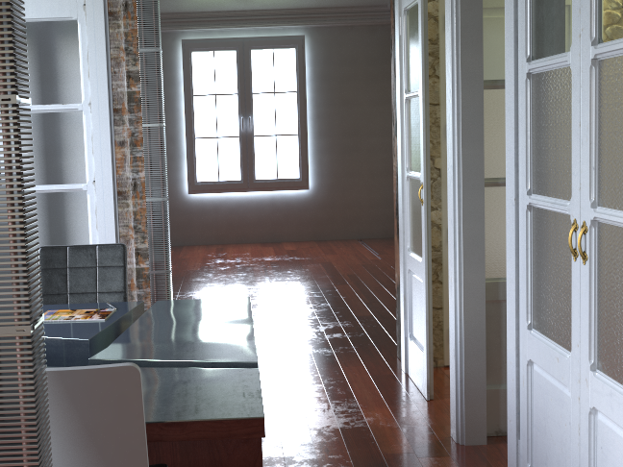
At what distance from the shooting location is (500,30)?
3.79 m

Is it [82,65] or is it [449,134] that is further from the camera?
[82,65]

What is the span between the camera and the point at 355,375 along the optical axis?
5.01 meters

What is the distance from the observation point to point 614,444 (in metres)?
2.32

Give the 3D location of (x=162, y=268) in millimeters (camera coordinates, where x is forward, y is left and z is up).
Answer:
(4571, 805, -191)

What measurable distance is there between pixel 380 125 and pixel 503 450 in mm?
7769

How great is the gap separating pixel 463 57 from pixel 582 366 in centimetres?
165

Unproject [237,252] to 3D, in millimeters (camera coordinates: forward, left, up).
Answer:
(10372, 901, -229)

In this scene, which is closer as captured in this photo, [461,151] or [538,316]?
[538,316]

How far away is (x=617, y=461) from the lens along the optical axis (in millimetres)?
2308

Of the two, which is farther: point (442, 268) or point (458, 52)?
point (442, 268)

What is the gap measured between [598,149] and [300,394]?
2.69 m

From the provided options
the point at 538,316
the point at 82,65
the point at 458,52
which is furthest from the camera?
the point at 82,65

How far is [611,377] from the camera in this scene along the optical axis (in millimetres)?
2328

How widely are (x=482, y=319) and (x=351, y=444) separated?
0.82 metres

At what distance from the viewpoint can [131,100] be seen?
4.49 metres

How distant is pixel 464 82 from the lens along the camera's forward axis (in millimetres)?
3694

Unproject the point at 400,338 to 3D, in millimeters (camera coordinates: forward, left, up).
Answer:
(5266, -538, -642)

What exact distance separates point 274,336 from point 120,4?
2599 mm

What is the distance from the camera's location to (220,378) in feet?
8.70

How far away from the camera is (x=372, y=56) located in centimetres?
1111

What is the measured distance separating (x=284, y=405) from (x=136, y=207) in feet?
4.34

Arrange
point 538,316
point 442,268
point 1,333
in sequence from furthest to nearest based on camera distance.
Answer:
point 442,268 → point 538,316 → point 1,333
